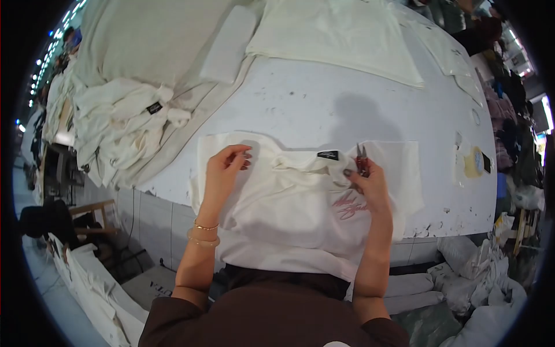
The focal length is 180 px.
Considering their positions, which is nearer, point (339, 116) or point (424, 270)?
point (339, 116)

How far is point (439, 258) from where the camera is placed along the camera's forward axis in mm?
1052

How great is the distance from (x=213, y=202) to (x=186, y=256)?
132mm

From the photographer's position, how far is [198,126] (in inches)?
15.75

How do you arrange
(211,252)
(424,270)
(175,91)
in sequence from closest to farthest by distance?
1. (211,252)
2. (175,91)
3. (424,270)

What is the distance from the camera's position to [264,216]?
14.73 inches

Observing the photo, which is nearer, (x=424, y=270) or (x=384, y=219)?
(x=384, y=219)

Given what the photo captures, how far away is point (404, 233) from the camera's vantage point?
38.3 centimetres

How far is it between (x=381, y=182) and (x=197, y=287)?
42.0cm

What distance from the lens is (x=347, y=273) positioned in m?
0.40

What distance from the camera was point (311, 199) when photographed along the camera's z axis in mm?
377

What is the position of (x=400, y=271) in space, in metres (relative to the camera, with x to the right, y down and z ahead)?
(0.928, 0.794, 1.046)

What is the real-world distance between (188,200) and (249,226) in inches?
6.65

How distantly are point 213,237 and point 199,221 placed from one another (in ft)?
0.17

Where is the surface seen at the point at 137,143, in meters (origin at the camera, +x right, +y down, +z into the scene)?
(-0.388, -0.079, 0.336)

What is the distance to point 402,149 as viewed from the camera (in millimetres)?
400

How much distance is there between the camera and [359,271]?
1.100ft

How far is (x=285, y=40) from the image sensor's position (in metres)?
0.42

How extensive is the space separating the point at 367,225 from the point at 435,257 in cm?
154.9

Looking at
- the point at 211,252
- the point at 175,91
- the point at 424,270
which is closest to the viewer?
the point at 211,252

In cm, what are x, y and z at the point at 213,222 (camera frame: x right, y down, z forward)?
(-13.1, 9.0, 29.4)

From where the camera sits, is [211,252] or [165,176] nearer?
[211,252]

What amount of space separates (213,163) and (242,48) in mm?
351
